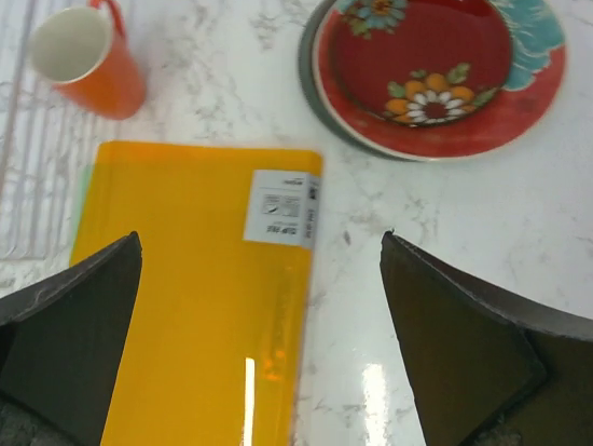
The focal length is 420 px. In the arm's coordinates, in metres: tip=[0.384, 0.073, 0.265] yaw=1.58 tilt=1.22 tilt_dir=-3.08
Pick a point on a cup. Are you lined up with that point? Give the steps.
Cup: pixel (79, 52)
Going straight down, the gripper lands at: (306, 304)
Error right in the image ≈ -0.214 m
Error up in the image ≈ 0.246 m
Image right, in the arm's axes = (cos(yaw), sin(yaw)) = (cos(1.58), sin(1.58)) = (-0.009, 1.000)
Image up, in the arm's axes = (-sin(yaw), cos(yaw)) = (-1.000, -0.009)
Move = error right × image right + error up × image up = -0.214 × (-0.009, 1.000) + 0.246 × (-1.000, -0.009) = (-0.244, -0.216) m
Target = tip + move = (0.384, 0.073) + (-0.244, -0.216) = (0.140, -0.143) m
Length of the move = √((-0.244)² + (-0.216)²) = 0.326 m
Lined up (within 0.02 m)? 0.326 ≥ 0.02, so no
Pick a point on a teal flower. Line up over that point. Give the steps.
Teal flower: pixel (383, 8)
Going straight down, the gripper lands at: (306, 304)
Error right in the image ≈ 0.092 m
Error up in the image ≈ 0.278 m
Image right, in the arm's axes = (cos(yaw), sin(yaw)) = (cos(1.58), sin(1.58)) = (-0.009, 1.000)
Image up, in the arm's axes = (-sin(yaw), cos(yaw)) = (-1.000, -0.009)
Move = error right × image right + error up × image up = 0.092 × (-0.009, 1.000) + 0.278 × (-1.000, -0.009) = (-0.279, 0.089) m
Target = tip + move = (0.384, 0.073) + (-0.279, 0.089) = (0.105, 0.162) m
Length of the move = √((-0.279)² + 0.089²) = 0.293 m
Lined up before moving (within 0.02 m)? 0.293 ≥ 0.02, so no
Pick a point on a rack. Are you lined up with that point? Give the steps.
Rack: pixel (7, 148)
Going straight down, the gripper lands at: (306, 304)
Error right in the image ≈ -0.335 m
Error up in the image ≈ 0.180 m
Image right, in the arm's axes = (cos(yaw), sin(yaw)) = (cos(1.58), sin(1.58)) = (-0.009, 1.000)
Image up, in the arm's axes = (-sin(yaw), cos(yaw)) = (-1.000, -0.009)
Move = error right × image right + error up × image up = -0.335 × (-0.009, 1.000) + 0.180 × (-1.000, -0.009) = (-0.177, -0.337) m
Target = tip + move = (0.384, 0.073) + (-0.177, -0.337) = (0.207, -0.264) m
Length of the move = √((-0.177)² + (-0.337)²) = 0.381 m
Lined up (within 0.02 m)? 0.381 ≥ 0.02, so no
